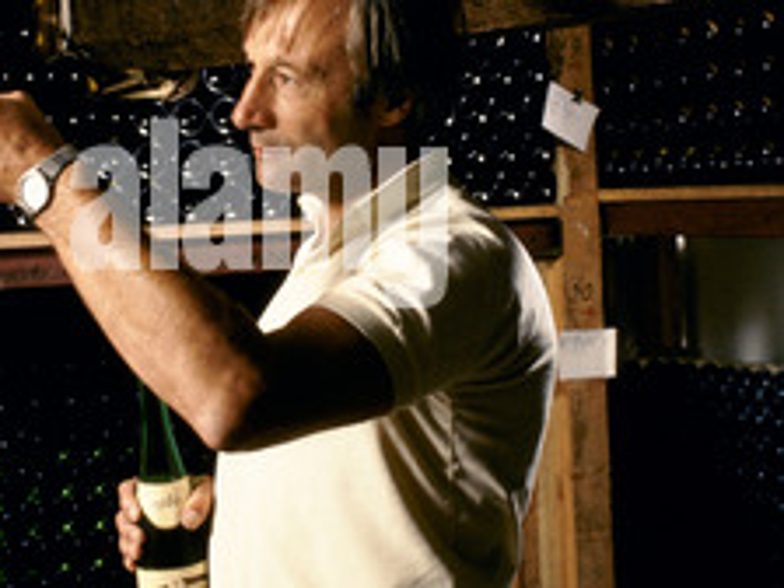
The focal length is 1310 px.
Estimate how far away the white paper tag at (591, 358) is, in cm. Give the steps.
Edge pixels: (557, 355), (618, 355)
Physical size ≈ 18.3 cm
Size in pixels = 618 − 557 = 61 px
Distance from the camera = focal length × physical size ÷ size in pixels = 1310 × 18.3 ÷ 61 = 393.0 cm
